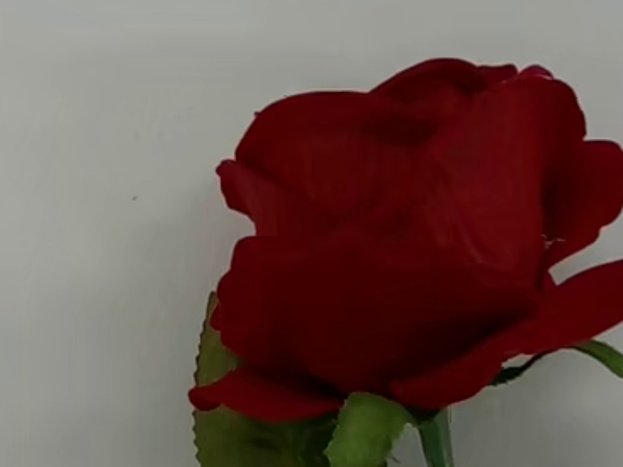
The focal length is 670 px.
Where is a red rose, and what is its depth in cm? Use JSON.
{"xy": [420, 236], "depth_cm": 11.0}
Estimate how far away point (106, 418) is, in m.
0.166
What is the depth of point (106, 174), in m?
0.177
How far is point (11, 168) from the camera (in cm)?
17.6
